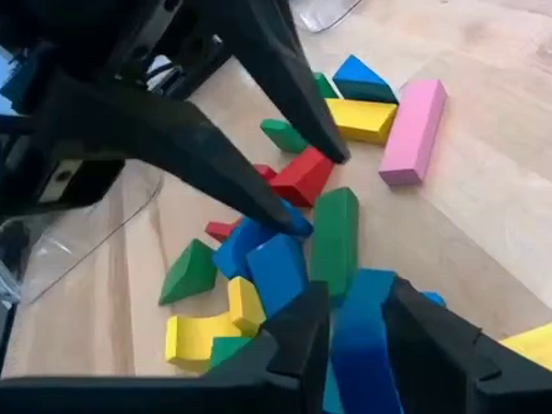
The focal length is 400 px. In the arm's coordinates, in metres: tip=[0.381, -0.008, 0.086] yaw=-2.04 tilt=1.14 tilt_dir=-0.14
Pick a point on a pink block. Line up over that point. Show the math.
Pink block: pixel (411, 130)
Going straight down, the gripper lands at: (475, 381)
Error right in the picture ≈ 0.001 m
Error up in the picture ≈ 0.147 m
Picture right, in the arm's axes = (cos(yaw), sin(yaw)) = (cos(-2.04), sin(-2.04)) = (-0.452, -0.892)
Picture up, in the arm's axes = (-sin(yaw), cos(yaw)) = (0.892, -0.452)
Move = error right × picture right + error up × picture up = 0.001 × (-0.452, -0.892) + 0.147 × (0.892, -0.452) = (0.131, -0.067) m
New position = tip + move = (0.381, -0.008) + (0.131, -0.067) = (0.512, -0.075) m
Distance to move = √(0.131² + (-0.067)²) = 0.147 m
Already lined up (within 0.02 m)? 0.147 ≥ 0.02, so no
